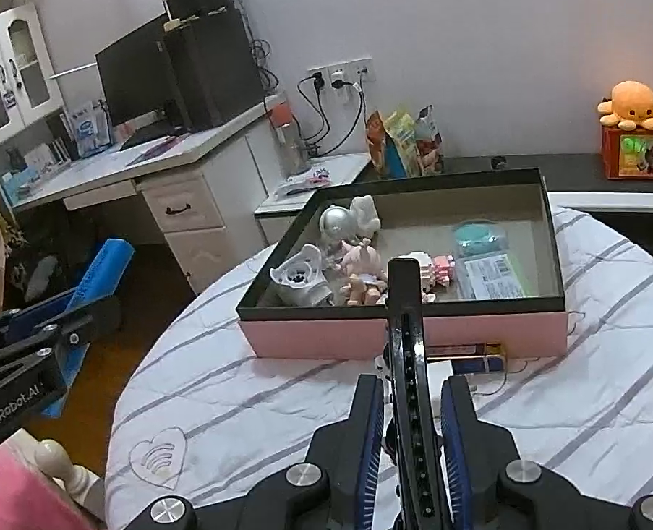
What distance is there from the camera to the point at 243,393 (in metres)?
0.385

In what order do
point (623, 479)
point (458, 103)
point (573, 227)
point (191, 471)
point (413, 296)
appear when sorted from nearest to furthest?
1. point (413, 296)
2. point (623, 479)
3. point (191, 471)
4. point (573, 227)
5. point (458, 103)

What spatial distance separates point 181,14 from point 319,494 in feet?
5.023

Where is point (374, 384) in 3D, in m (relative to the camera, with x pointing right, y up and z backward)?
(0.012, -0.031, -0.114)

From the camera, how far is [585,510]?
55 millimetres

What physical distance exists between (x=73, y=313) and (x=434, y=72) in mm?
1387

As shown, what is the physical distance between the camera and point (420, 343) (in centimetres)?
12.5

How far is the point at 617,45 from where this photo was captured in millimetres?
1011

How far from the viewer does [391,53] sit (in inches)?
53.06

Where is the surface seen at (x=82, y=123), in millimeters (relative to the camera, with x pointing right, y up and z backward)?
(-1378, 770, -2120)

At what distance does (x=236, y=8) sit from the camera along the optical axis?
4.515ft

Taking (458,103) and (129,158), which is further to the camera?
(129,158)

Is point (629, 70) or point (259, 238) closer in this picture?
point (629, 70)

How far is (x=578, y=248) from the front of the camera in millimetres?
404

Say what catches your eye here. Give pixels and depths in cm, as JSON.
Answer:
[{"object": "thin black strip", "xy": [413, 398], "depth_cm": 11.1}]

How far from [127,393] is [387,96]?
130.1 centimetres

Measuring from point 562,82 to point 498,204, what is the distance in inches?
38.64

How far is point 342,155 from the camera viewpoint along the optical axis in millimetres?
1627
